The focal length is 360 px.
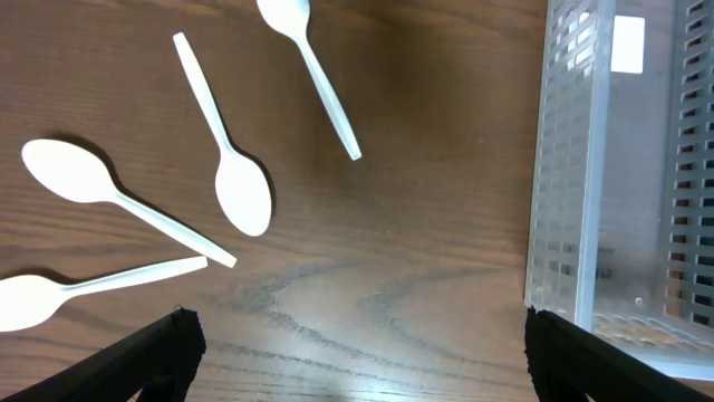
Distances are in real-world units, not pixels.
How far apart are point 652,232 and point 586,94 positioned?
15.2cm

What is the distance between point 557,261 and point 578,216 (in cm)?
3.7

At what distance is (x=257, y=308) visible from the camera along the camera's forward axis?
277mm

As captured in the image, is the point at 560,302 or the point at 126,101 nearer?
the point at 560,302

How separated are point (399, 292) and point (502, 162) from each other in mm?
130

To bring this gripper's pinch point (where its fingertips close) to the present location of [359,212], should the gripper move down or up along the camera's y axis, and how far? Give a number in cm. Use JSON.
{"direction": "up", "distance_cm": 2.5}

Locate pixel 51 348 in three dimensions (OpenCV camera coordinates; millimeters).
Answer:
(-235, 111, 272)

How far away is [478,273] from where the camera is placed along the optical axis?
11.15 inches

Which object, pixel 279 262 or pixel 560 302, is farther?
pixel 279 262

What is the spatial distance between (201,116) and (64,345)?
0.664 ft

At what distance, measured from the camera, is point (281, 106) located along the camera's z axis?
282 mm

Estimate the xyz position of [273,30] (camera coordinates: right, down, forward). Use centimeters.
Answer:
(-6.9, -13.4, 28.3)

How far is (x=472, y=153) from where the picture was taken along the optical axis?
0.285 meters

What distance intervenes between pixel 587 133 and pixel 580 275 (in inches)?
3.18

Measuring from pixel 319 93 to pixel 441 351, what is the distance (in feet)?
0.728

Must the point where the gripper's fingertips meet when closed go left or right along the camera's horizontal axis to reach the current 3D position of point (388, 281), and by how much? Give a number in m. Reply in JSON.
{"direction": "right", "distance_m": 0.022}

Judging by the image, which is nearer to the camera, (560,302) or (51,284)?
(560,302)

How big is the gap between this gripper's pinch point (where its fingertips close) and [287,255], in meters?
0.192

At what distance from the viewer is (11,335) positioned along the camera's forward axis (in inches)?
10.67

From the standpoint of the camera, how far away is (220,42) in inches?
11.08

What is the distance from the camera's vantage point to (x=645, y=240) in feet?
0.935

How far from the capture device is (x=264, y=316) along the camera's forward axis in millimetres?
277

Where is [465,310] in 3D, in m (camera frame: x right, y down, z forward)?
(0.081, 0.085, 0.282)

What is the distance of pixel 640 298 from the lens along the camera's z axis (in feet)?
0.927

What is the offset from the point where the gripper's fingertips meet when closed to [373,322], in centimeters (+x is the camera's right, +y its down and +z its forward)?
(1.0, 5.9, 18.4)
